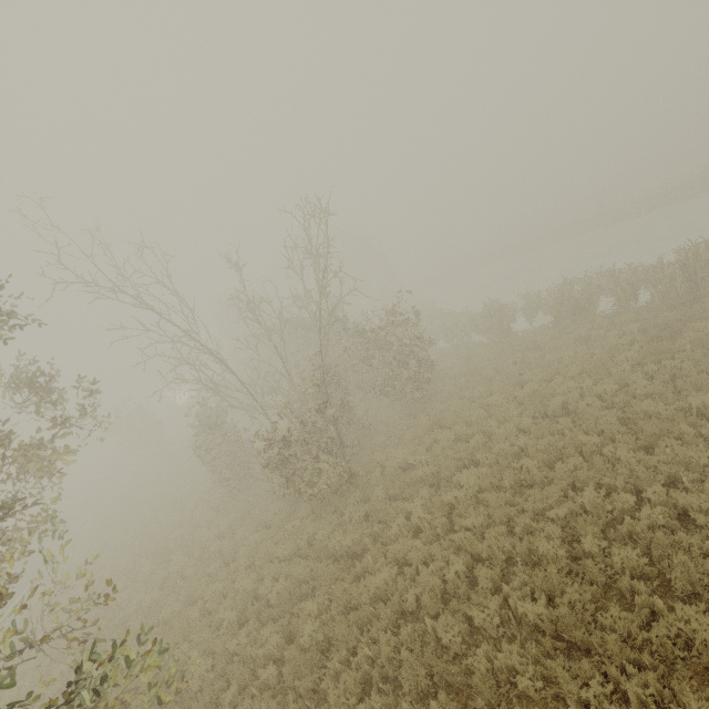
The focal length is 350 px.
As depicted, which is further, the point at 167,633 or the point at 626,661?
the point at 167,633

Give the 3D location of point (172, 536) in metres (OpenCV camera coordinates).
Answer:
(-7.88, 7.88, 15.34)

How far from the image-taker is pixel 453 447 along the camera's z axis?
11.3 meters

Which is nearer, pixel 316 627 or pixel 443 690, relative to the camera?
pixel 443 690

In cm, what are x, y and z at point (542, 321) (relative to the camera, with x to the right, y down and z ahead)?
(1096, -191, 2069)

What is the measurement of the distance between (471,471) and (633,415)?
4.46 m

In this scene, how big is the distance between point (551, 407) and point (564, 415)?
1.47 feet

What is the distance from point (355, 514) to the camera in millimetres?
10539

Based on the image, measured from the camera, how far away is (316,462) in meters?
11.1

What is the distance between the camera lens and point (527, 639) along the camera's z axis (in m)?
6.00

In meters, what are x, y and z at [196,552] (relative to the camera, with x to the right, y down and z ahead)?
(-5.90, 7.39, 13.24)

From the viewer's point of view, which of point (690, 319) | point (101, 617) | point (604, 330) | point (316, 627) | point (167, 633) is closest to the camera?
point (316, 627)

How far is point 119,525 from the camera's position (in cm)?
2000

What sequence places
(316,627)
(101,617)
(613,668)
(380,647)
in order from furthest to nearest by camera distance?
(101,617)
(316,627)
(380,647)
(613,668)

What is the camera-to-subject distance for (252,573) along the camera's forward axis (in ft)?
34.3

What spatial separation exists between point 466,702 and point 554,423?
722 centimetres

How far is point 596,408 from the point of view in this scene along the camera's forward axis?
9898 millimetres

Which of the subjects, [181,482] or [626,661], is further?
[181,482]

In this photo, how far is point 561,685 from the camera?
5008mm
